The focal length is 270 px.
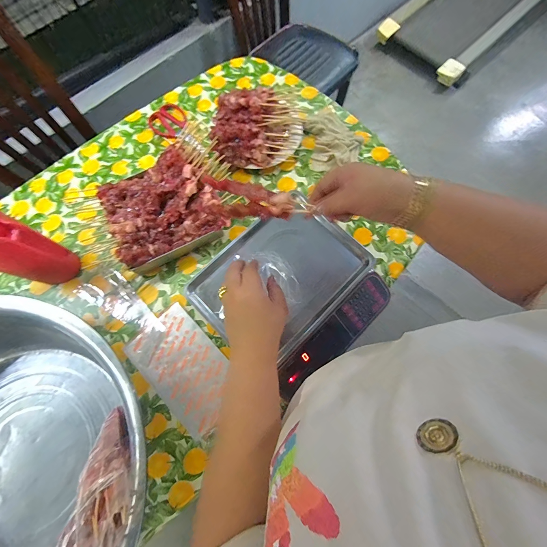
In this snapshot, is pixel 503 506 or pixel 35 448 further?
pixel 35 448

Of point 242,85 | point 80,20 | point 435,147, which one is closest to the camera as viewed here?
point 242,85

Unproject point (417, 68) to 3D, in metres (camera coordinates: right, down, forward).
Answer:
(0.940, -1.333, 1.762)

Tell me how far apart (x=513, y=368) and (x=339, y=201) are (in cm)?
23.2

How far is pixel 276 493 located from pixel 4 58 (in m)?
1.26

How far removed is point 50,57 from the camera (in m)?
1.01

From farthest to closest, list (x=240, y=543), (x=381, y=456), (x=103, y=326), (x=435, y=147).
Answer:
(x=435, y=147) → (x=103, y=326) → (x=240, y=543) → (x=381, y=456)

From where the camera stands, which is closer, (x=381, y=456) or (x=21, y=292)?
(x=381, y=456)

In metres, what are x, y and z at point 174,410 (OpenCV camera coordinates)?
(-0.206, 0.285, 0.562)

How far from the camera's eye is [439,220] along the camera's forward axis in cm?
31.0

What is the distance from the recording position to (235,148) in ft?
2.21

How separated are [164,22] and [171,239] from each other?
42.22 inches

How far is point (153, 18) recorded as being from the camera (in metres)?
1.09

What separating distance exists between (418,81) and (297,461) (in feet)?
7.41

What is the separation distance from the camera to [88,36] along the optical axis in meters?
1.05

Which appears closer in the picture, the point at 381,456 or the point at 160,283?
the point at 381,456

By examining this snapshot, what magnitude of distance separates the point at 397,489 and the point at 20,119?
131.3cm

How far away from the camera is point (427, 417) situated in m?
0.19

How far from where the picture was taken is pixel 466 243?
1.045ft

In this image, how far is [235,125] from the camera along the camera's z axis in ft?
2.12

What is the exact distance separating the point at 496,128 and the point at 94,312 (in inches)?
86.37

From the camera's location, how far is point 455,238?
1.042ft

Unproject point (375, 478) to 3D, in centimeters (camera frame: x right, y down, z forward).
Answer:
(6.6, 13.2, 17.4)
